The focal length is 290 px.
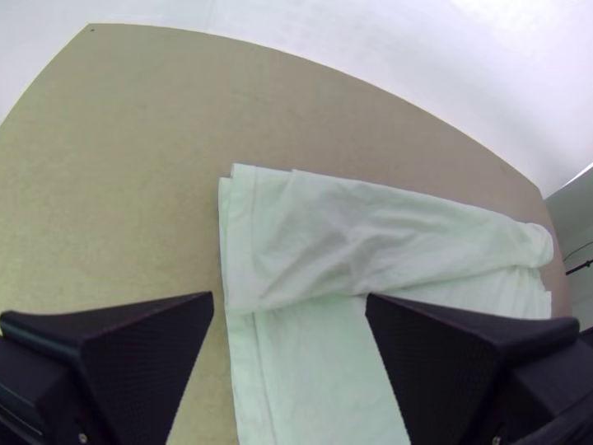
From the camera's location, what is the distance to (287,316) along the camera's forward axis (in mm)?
219

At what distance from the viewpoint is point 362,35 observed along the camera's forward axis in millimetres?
380

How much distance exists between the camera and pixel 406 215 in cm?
32.3

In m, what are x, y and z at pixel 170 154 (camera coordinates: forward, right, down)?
(0.242, -0.117, -0.064)

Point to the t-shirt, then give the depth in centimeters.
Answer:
[326, 370], 21.0 centimeters

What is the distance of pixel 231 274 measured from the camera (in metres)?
0.212

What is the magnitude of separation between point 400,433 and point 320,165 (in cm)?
29.2

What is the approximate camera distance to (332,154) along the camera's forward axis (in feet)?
1.050

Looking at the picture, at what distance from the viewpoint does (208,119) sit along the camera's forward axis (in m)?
0.276

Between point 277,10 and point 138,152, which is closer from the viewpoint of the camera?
point 138,152

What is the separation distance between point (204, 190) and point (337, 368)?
191mm

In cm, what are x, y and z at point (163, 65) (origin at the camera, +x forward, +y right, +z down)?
(28.8, -16.5, -19.7)

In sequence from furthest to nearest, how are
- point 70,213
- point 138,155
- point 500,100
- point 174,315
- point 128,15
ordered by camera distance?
point 500,100 > point 128,15 > point 138,155 > point 70,213 > point 174,315

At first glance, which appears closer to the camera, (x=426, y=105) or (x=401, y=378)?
(x=401, y=378)

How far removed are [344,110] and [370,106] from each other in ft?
0.201

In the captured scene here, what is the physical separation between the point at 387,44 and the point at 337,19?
0.098 m

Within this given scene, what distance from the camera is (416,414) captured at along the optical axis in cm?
6.5

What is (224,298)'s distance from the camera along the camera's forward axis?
20.6 centimetres
